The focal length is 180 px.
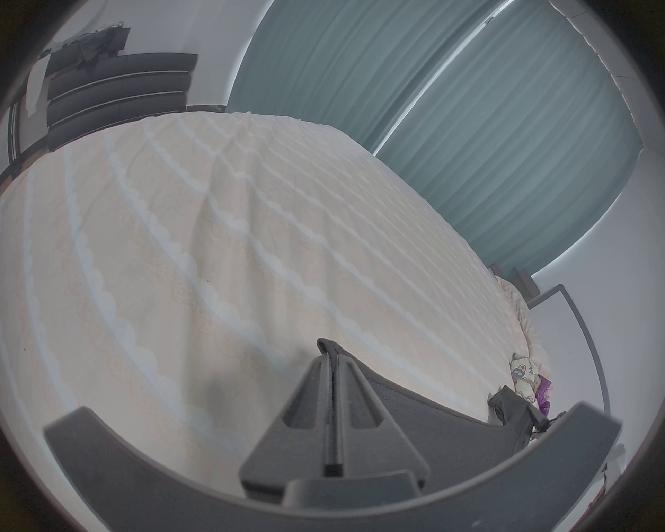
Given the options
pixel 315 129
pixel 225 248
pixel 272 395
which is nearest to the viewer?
pixel 272 395

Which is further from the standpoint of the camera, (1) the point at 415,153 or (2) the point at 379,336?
(1) the point at 415,153

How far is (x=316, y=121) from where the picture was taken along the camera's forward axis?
1191 millimetres

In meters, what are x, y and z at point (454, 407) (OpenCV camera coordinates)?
(0.189, 0.217, 0.197)

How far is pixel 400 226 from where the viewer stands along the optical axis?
0.452 m

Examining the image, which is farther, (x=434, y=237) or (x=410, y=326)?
(x=434, y=237)

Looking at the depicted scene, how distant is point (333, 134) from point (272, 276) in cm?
87.5

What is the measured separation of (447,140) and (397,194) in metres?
0.858

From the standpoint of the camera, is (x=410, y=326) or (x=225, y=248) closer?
(x=225, y=248)

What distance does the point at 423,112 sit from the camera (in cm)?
90.5

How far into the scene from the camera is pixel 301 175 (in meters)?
0.335

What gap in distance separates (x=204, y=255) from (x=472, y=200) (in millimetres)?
1597

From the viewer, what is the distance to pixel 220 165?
225 mm

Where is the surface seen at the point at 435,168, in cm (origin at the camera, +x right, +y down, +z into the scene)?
(75.4, -70.5, 109.3)

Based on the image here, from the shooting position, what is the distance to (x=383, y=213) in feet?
1.443

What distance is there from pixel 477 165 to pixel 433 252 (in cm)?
110.3

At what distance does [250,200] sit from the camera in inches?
8.51

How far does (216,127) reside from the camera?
281 mm

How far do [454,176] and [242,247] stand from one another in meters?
1.471

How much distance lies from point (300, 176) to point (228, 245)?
9.10 inches

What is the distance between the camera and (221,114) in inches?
12.99

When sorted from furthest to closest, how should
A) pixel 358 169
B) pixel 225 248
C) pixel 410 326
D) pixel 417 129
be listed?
1. pixel 417 129
2. pixel 358 169
3. pixel 410 326
4. pixel 225 248

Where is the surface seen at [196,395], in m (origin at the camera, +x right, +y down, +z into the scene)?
(-0.093, 0.089, 0.089)
